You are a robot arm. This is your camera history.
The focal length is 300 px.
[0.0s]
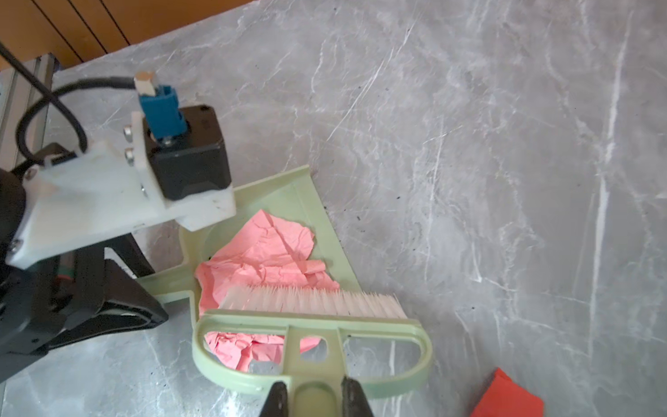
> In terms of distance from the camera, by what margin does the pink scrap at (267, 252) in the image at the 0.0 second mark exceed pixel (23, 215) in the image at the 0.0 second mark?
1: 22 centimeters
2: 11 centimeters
2: 11 centimeters
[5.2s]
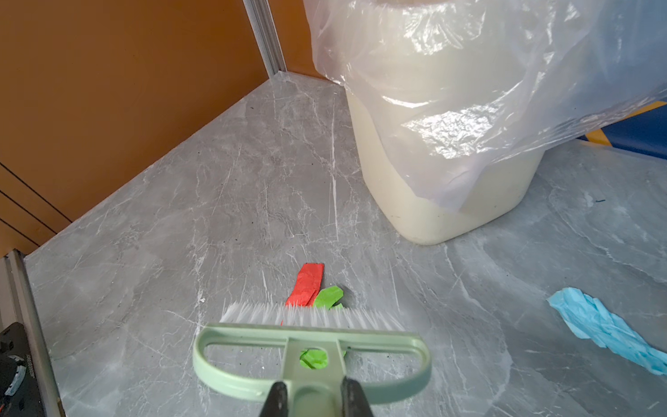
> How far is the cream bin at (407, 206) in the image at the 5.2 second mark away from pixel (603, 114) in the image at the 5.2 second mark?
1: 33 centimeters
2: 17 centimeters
2: 17 centimeters
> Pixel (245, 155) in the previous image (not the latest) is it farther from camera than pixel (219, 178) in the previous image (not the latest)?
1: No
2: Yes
2: Yes
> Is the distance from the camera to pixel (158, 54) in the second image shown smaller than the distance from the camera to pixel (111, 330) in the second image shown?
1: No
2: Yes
1: No
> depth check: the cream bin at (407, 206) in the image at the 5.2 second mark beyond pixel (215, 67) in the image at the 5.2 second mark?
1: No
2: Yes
1: No
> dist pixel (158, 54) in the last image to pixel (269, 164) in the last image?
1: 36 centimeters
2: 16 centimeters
1: 36 centimeters
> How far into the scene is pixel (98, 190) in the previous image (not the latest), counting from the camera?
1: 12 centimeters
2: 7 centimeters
1: 12 centimeters
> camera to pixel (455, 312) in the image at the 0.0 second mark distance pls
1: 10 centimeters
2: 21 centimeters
2: 21 centimeters
